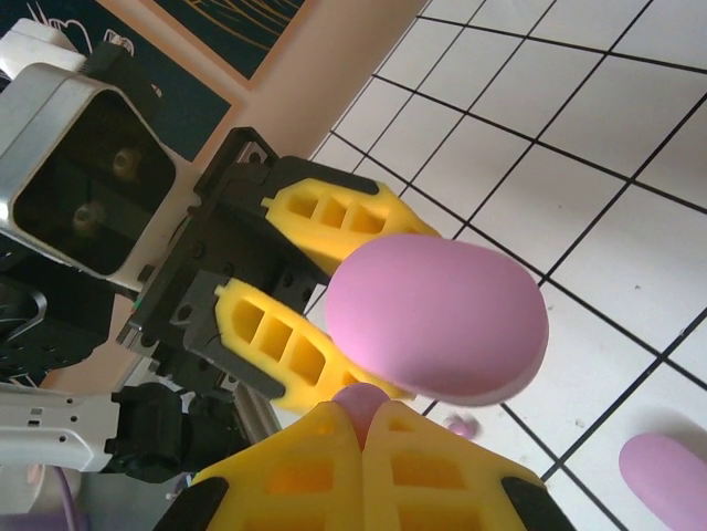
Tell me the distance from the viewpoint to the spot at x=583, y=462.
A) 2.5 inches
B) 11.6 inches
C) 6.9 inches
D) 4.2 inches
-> B) 11.6 inches
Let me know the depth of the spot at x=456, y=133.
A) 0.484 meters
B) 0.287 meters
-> A) 0.484 meters
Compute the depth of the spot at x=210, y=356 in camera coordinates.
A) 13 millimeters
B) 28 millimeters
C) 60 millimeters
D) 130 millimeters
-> D) 130 millimeters
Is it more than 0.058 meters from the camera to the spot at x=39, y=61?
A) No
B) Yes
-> B) Yes
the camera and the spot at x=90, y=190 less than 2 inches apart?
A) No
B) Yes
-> A) No
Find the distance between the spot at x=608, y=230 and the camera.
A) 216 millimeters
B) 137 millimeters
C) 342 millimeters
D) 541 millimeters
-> C) 342 millimeters
